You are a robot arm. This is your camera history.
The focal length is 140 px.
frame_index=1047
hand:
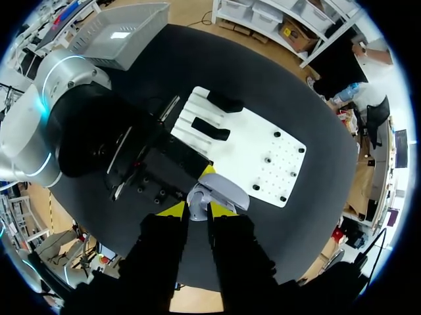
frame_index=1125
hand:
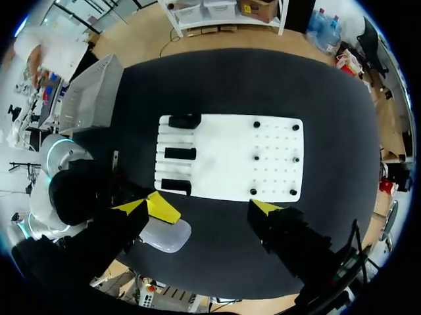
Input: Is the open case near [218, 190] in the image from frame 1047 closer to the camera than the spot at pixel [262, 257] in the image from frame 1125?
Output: yep
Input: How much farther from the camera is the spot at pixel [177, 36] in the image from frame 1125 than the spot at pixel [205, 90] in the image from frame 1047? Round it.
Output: 96cm
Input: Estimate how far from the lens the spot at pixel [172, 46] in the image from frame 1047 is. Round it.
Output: around 27cm
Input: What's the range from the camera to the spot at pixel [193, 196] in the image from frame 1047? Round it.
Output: around 12cm
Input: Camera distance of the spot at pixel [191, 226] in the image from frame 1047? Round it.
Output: around 26cm
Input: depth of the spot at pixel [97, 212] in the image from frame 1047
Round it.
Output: around 25cm
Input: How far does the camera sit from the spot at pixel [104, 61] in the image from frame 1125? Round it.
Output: around 30cm
